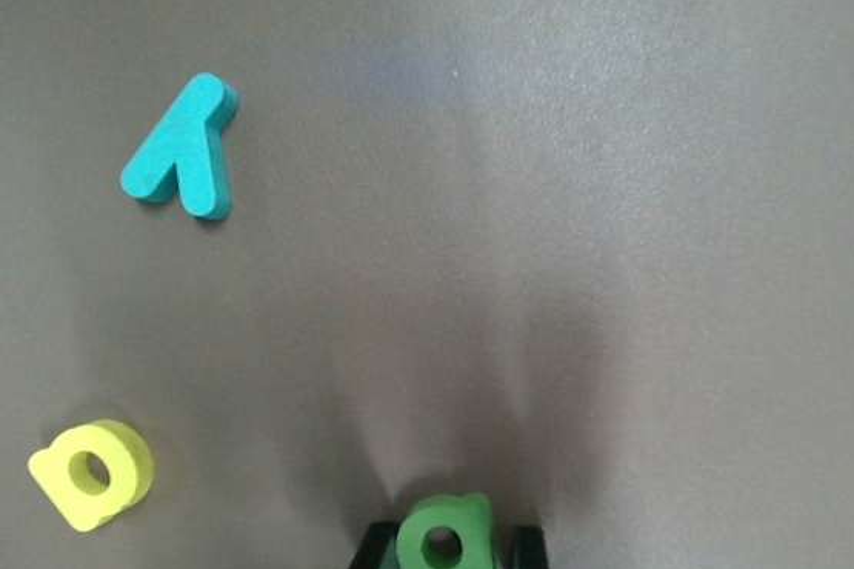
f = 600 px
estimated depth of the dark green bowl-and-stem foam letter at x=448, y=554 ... 15.8 centimeters
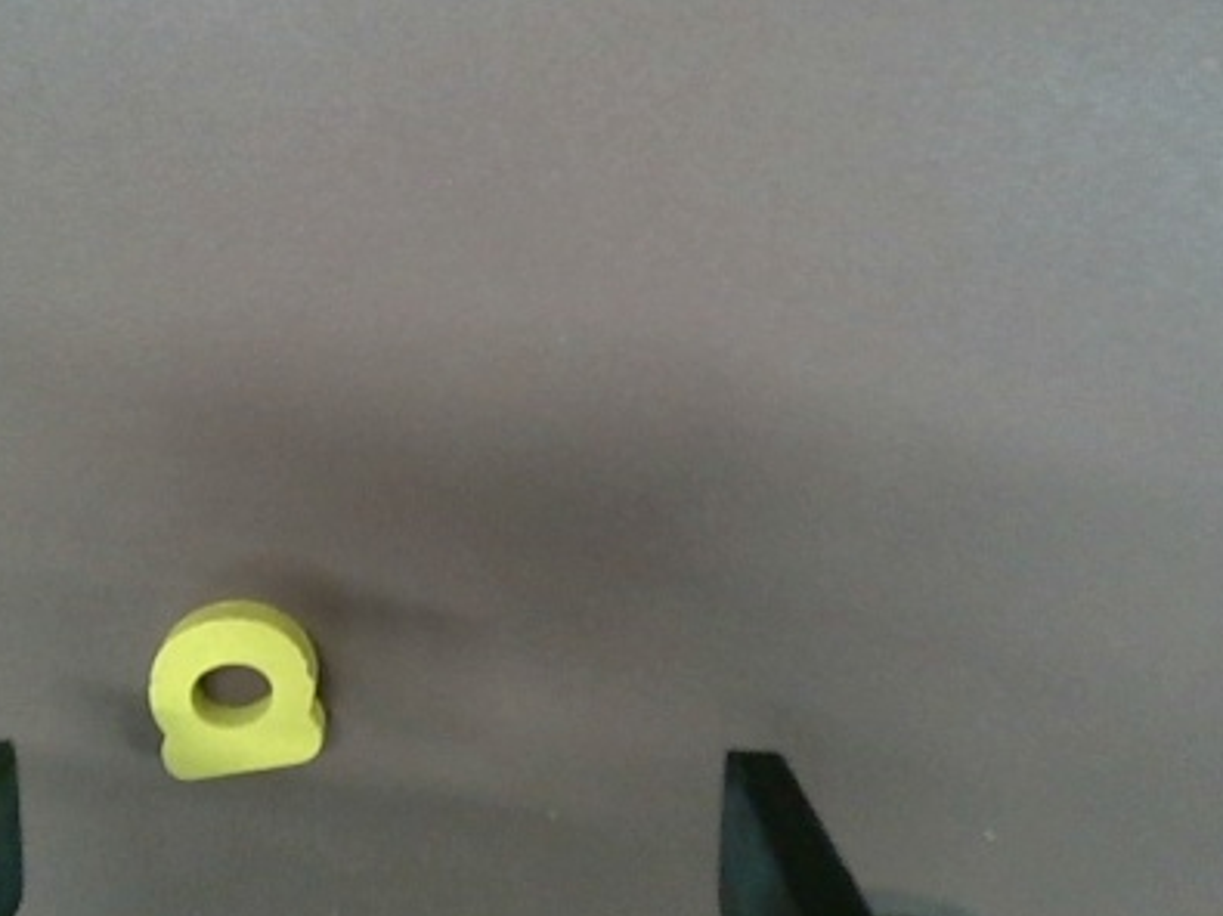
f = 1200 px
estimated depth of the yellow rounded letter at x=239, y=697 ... 18.6 centimeters
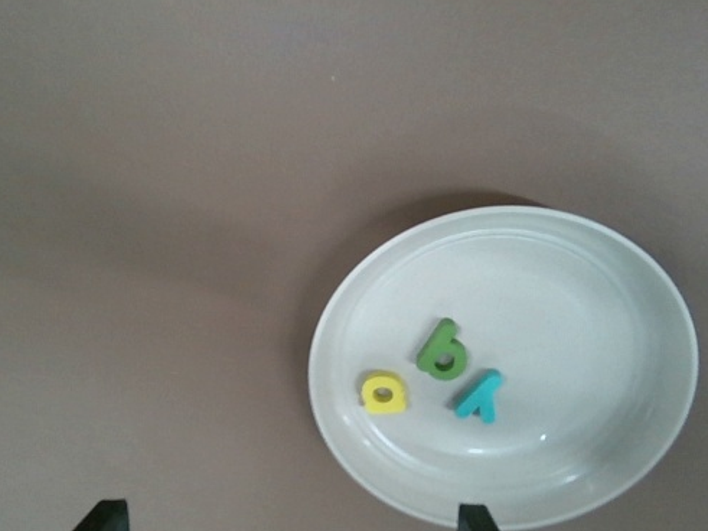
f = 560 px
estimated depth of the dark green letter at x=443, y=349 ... 30.4 centimeters
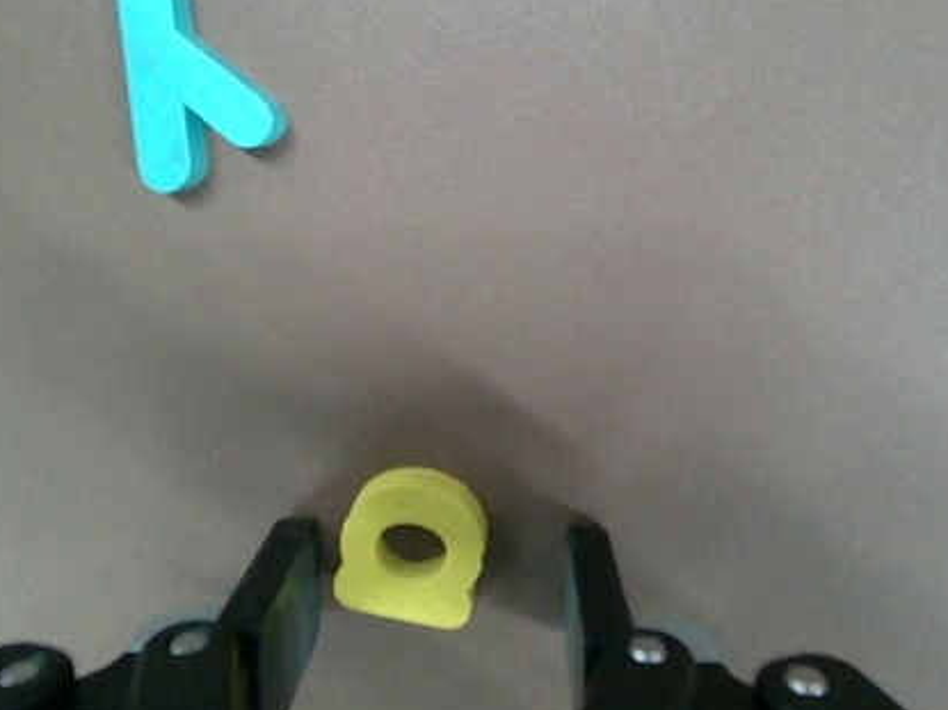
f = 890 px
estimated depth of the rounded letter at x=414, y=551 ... 15.5 centimeters
